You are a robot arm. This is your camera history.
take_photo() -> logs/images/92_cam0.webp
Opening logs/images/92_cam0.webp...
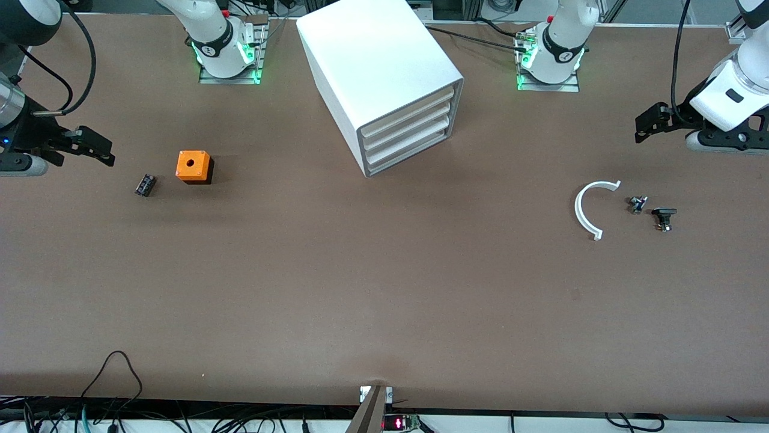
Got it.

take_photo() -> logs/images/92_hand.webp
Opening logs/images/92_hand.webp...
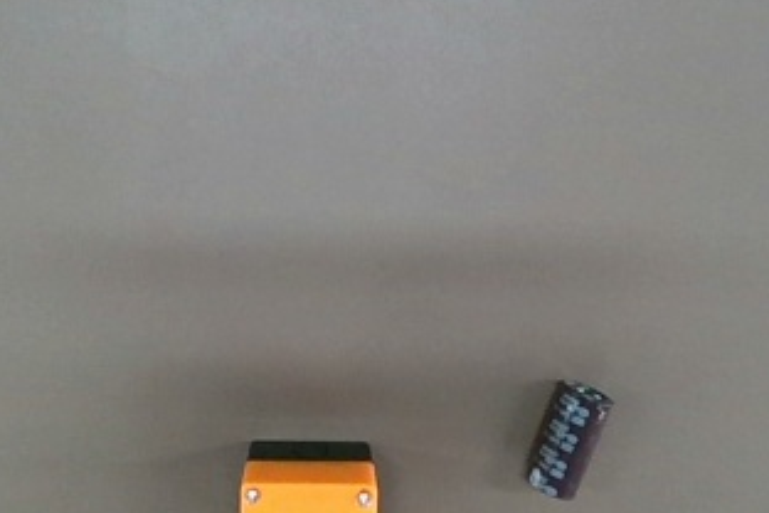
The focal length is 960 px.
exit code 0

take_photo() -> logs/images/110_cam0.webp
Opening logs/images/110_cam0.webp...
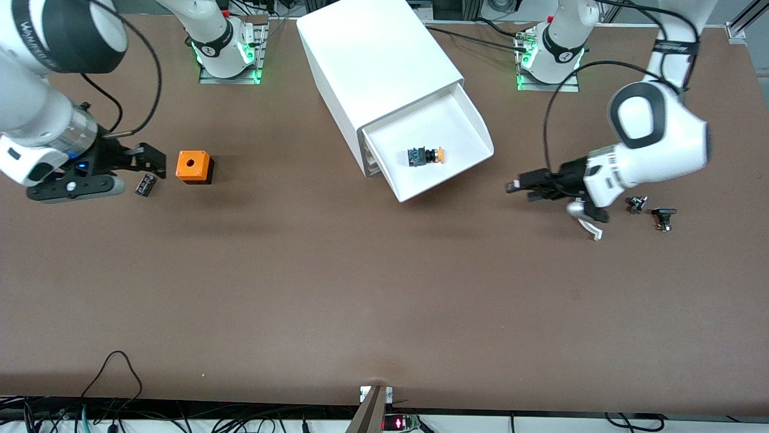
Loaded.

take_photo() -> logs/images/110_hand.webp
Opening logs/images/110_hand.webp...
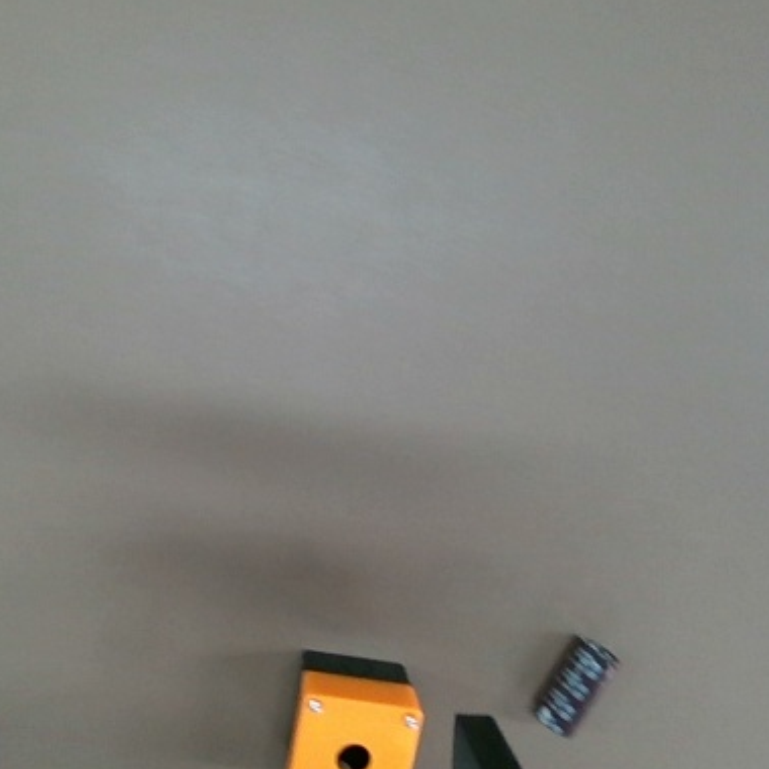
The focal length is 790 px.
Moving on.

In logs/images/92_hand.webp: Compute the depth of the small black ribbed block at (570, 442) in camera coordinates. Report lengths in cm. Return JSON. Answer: {"estimate_cm": 53.5}
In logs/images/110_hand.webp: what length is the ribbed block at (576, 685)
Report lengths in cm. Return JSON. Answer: {"estimate_cm": 6.4}
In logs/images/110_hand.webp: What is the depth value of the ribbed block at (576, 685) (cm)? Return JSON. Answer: {"estimate_cm": 51.1}
